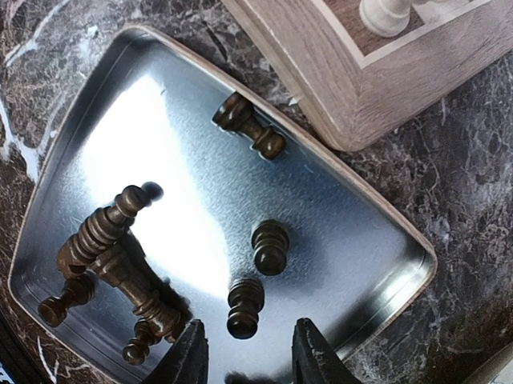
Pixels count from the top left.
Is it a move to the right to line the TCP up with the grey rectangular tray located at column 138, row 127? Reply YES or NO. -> NO
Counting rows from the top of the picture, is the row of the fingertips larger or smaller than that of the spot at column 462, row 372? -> smaller
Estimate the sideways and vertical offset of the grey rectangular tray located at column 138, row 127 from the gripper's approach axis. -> 48 millimeters left / 66 millimeters up
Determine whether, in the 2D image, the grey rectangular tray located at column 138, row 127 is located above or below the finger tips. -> above
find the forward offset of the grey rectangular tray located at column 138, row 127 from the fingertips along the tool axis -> 47 millimeters
